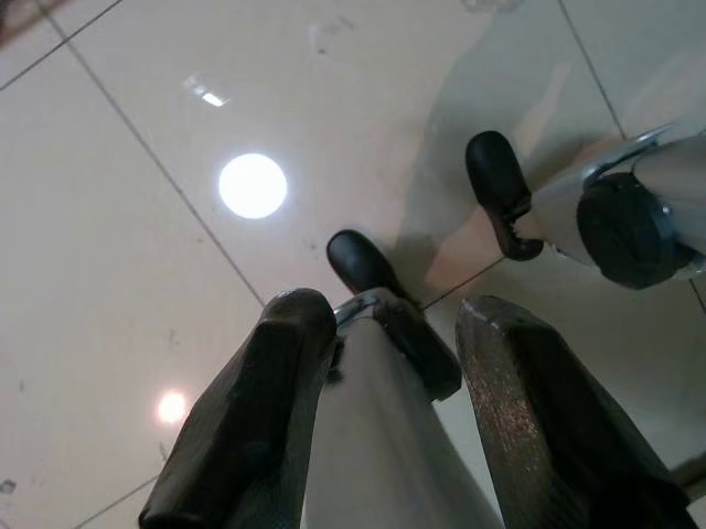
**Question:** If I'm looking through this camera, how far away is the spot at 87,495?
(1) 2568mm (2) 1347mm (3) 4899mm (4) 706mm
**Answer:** 4

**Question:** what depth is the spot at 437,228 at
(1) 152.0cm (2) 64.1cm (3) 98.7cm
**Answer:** 2

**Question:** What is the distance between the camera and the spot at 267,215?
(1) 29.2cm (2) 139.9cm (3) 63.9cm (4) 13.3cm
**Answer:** 3

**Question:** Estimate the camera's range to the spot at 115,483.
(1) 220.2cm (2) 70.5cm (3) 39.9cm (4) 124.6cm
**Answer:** 2

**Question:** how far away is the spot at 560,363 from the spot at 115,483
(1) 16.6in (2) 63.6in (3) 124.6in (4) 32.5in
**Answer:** 4

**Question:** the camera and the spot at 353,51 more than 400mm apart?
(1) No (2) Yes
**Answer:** 2

